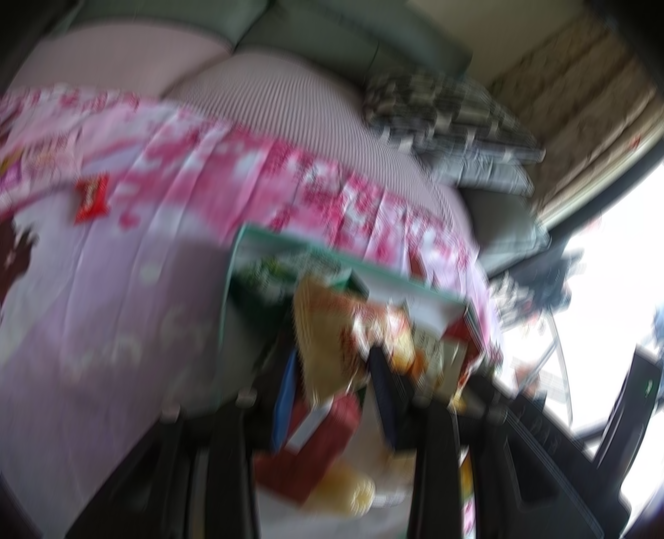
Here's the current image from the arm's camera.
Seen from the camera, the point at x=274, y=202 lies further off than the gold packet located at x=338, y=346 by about 102 millimeters.
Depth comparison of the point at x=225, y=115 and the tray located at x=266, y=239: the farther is the point at x=225, y=115.
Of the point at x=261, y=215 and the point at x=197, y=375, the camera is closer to the point at x=197, y=375.
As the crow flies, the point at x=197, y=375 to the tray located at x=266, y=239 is 99 millimeters.
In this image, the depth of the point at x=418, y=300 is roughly 267 millimeters.
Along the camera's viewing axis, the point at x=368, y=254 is 258 millimeters out.
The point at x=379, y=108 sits 417 millimeters from the camera.
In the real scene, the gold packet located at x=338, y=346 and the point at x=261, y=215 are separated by 136 millimeters, point to point.
